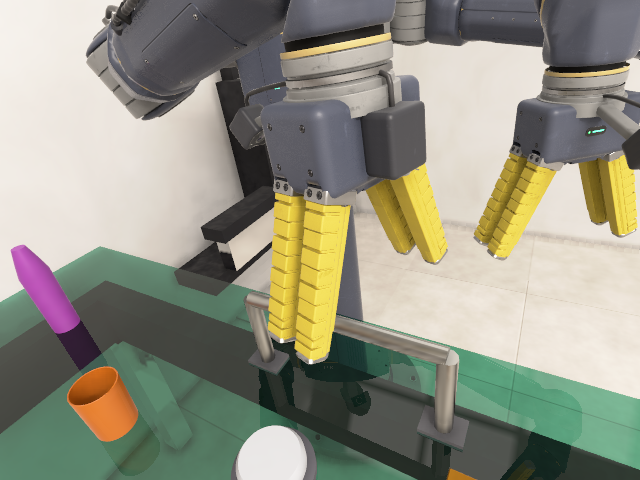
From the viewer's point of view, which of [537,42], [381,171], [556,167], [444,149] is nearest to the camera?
[381,171]

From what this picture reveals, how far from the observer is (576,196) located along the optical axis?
202.5cm

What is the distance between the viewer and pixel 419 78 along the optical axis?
83.30 inches

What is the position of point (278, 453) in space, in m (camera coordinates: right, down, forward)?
(-0.053, 0.271, 0.472)

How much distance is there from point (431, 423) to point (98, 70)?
1.983 feet

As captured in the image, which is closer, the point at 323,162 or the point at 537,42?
the point at 323,162

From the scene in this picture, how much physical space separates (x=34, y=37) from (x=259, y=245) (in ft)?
2.90

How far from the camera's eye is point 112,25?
0.996 ft

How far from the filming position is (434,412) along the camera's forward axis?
49.3 cm

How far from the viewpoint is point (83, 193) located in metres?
1.09

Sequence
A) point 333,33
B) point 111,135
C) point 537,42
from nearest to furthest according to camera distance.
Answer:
point 333,33 → point 537,42 → point 111,135

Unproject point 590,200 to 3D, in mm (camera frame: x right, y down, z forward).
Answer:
(301, -44, 414)

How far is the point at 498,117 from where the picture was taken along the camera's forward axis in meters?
2.02

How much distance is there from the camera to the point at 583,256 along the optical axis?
2.02 meters

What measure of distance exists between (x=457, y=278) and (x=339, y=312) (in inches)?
41.85

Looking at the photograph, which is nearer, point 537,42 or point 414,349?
point 414,349

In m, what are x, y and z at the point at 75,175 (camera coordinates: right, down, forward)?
(-0.697, -0.184, 1.060)

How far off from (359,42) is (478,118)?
2153mm

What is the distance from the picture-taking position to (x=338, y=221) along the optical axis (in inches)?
8.43

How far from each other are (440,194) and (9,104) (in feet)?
7.05

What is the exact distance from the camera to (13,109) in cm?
91.4

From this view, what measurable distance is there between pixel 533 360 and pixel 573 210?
3.366 ft

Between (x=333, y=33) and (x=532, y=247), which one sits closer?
(x=333, y=33)
